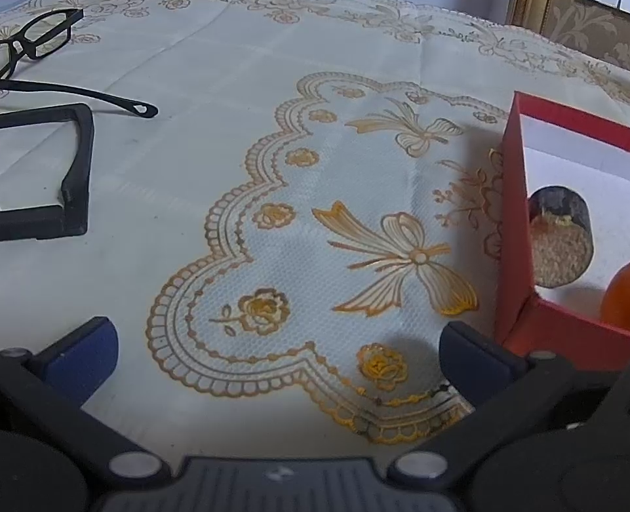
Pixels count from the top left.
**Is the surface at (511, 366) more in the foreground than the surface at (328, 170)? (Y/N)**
Y

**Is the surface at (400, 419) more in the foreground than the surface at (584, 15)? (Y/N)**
Y

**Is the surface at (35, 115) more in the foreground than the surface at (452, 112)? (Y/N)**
Y

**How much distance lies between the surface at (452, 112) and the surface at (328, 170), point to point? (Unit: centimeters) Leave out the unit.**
12.9

